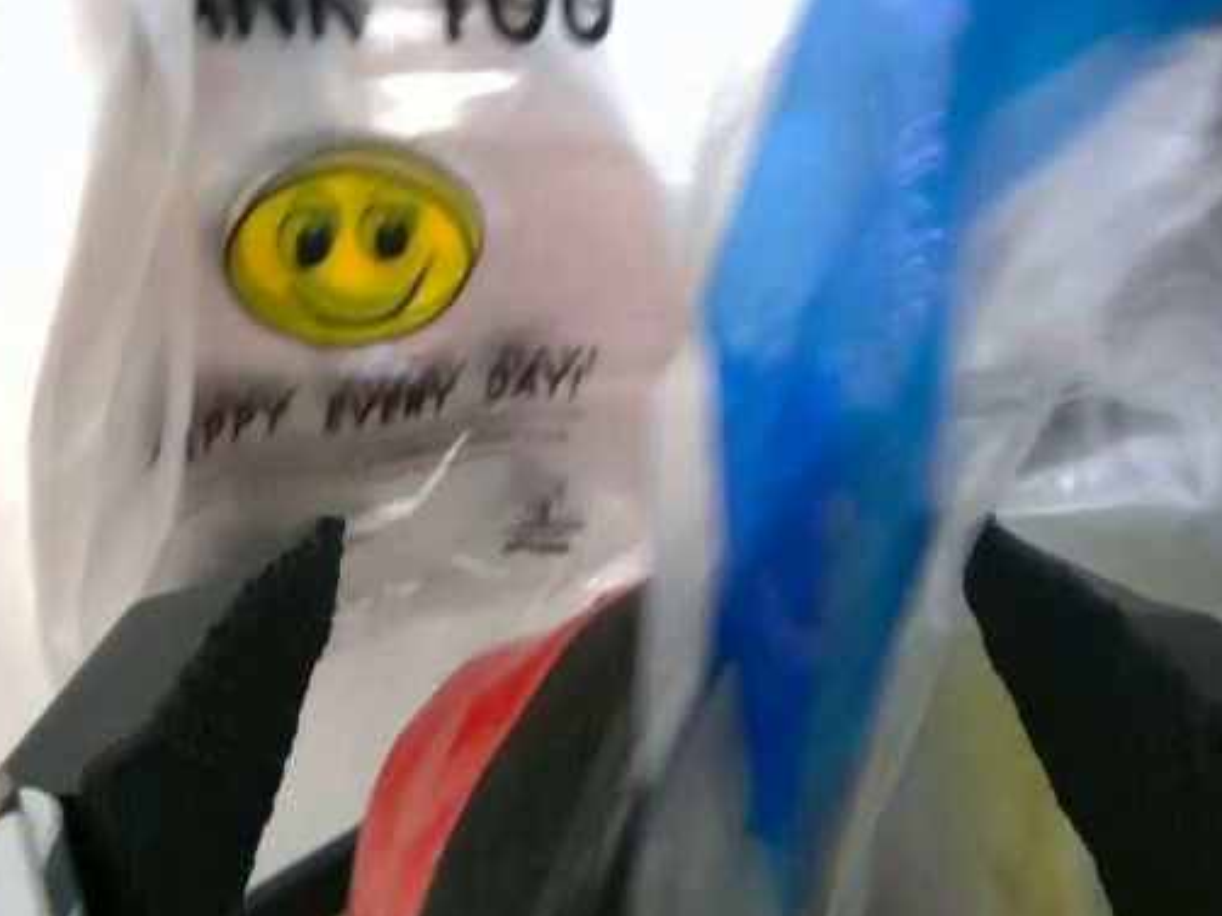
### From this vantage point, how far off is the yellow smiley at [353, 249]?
Depth: 35.7 centimeters.

